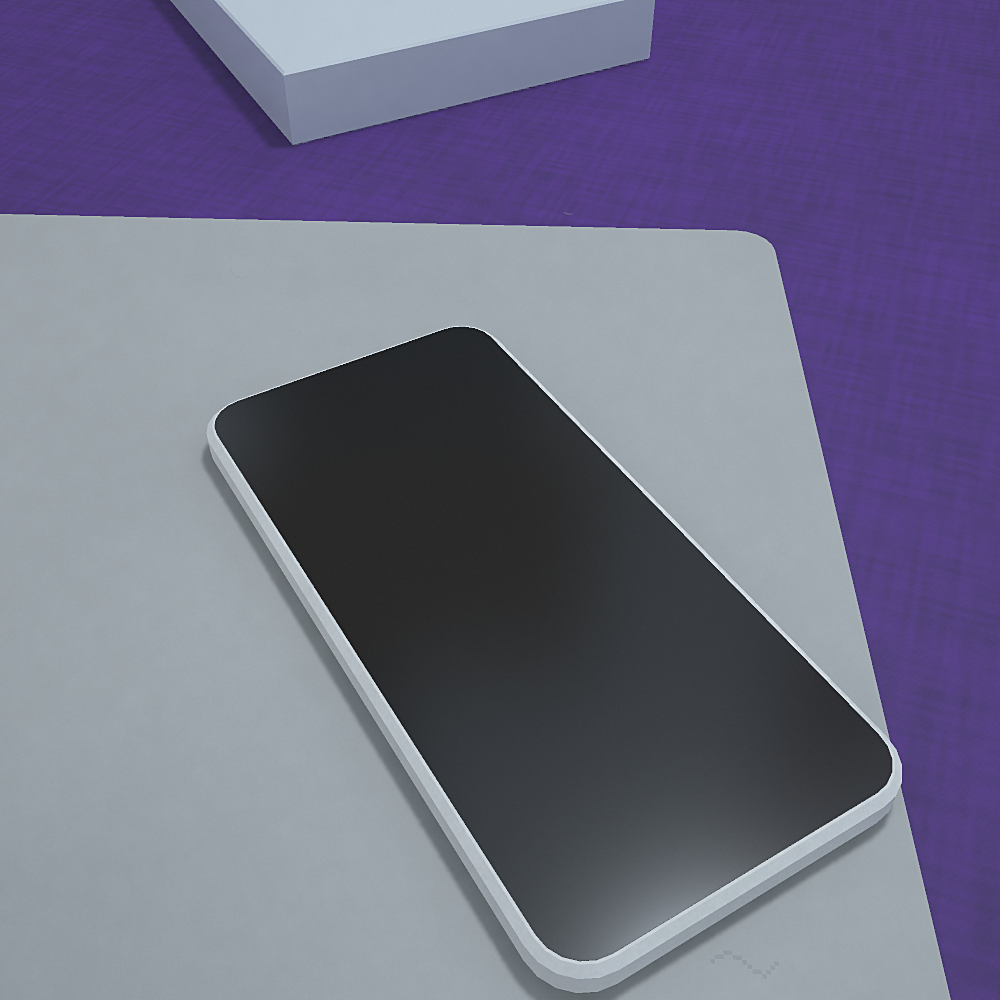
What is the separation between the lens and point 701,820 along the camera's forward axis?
18.9 cm

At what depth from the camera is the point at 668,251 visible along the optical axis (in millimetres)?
324

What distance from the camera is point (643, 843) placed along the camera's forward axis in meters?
0.186

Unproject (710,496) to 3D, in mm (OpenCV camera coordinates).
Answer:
(46, -1, 255)

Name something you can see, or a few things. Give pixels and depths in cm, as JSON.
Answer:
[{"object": "phone", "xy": [549, 653], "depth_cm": 21.3}]

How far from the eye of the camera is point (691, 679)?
209 mm

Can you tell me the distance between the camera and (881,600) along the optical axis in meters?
0.234

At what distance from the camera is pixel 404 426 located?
0.848 ft

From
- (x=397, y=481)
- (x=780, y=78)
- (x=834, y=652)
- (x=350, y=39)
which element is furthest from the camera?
(x=780, y=78)

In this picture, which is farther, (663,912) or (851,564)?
(851,564)

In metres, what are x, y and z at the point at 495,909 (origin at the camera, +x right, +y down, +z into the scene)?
(-0.001, 0.064, 0.183)

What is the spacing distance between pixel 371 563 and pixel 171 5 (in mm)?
311

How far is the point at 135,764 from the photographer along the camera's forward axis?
206 mm

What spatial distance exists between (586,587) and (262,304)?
0.432ft

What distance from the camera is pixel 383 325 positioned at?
0.980 ft

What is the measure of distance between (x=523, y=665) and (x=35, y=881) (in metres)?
0.089

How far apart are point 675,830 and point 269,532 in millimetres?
101

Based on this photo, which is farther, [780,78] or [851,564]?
[780,78]
